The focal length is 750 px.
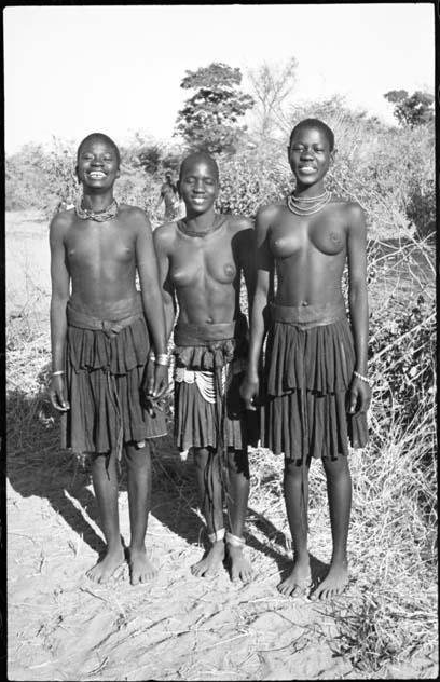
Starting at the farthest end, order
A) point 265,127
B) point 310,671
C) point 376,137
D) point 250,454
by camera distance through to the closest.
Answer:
point 265,127
point 376,137
point 250,454
point 310,671

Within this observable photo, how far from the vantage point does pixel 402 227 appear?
192 inches

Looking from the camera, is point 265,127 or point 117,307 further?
point 265,127

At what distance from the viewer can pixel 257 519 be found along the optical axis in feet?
12.0

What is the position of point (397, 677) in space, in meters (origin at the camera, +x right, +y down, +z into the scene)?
(0.60, 1.13, 2.53)

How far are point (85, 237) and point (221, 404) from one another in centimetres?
84

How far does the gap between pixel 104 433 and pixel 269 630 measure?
3.21 feet

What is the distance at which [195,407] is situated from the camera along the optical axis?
3.02 m

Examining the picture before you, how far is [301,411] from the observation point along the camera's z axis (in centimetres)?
280

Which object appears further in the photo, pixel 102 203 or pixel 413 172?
pixel 413 172

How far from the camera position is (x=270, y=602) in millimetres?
2944

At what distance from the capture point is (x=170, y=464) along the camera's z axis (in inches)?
164

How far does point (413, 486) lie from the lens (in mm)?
3644

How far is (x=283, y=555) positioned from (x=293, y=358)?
105 cm

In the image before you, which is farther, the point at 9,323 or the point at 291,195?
the point at 9,323

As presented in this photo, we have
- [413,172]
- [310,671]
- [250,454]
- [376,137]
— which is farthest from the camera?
[376,137]

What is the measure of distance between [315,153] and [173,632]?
1.84 m

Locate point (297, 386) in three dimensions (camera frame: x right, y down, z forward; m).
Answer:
(0.29, 0.17, 2.77)

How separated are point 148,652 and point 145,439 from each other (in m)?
0.81

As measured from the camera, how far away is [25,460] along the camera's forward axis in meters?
4.47

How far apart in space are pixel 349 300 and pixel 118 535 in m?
1.43

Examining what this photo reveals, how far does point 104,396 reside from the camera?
2.98 m

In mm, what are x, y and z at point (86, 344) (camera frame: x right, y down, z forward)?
(-519, 15, 2924)
